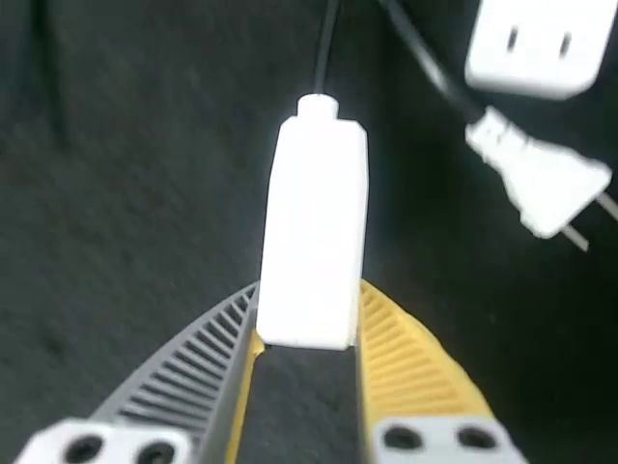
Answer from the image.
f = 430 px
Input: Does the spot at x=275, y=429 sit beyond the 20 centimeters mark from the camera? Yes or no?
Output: No.
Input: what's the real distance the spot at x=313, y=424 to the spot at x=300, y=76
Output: Around 11.5 centimeters.
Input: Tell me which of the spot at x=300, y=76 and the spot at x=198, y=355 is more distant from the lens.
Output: The spot at x=300, y=76.
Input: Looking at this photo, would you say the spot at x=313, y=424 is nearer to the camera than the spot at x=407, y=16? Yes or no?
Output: No.
